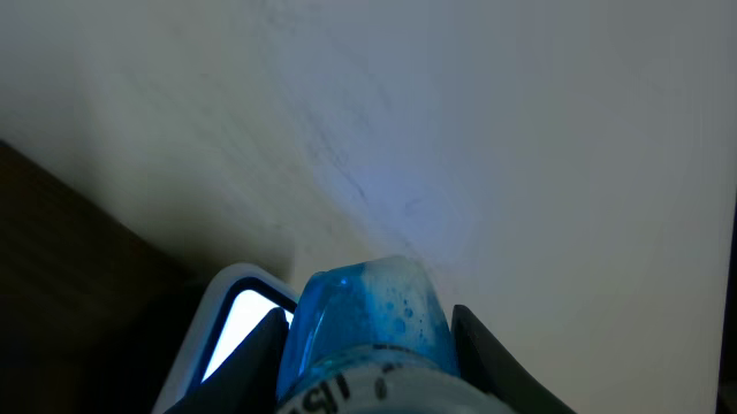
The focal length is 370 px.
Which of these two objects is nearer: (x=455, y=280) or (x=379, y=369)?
(x=379, y=369)

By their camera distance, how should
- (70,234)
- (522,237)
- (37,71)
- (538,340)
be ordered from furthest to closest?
1. (538,340)
2. (522,237)
3. (70,234)
4. (37,71)

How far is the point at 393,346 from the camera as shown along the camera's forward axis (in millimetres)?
79

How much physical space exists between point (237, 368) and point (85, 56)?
0.165 m

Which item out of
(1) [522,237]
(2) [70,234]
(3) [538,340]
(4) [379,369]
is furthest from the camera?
(3) [538,340]

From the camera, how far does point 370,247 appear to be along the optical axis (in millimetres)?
249

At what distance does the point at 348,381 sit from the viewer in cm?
6.6

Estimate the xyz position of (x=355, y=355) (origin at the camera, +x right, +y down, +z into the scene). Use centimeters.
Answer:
(-0.2, 3.0, 7.5)

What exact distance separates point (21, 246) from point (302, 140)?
147 millimetres

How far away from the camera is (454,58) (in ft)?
0.618

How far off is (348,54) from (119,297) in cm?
18.6

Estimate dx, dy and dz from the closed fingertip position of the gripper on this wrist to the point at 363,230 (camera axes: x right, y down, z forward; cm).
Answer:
(-0.1, -1.9, 14.5)

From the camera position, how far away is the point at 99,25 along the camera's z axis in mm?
155

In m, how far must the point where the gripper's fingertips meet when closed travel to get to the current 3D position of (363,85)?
0.134

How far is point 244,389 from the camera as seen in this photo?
0.061m

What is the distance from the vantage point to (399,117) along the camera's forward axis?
0.660 ft

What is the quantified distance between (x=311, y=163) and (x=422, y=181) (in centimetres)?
6.7

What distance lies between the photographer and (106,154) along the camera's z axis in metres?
0.187

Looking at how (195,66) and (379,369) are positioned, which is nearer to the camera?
(379,369)

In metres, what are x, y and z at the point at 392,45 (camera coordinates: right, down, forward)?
(0.013, -0.077, 0.180)

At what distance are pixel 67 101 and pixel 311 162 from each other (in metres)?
0.116

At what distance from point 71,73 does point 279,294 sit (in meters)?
0.139

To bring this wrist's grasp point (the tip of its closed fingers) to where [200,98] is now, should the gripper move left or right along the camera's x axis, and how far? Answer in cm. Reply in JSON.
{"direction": "left", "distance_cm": 7.9}

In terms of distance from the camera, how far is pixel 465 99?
0.661 ft

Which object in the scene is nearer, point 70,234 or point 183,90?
point 183,90

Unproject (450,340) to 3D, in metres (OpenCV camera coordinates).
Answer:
(0.018, 0.029, 0.080)

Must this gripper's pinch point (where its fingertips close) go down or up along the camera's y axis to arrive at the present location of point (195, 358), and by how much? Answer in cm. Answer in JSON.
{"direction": "down", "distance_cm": 2.8}
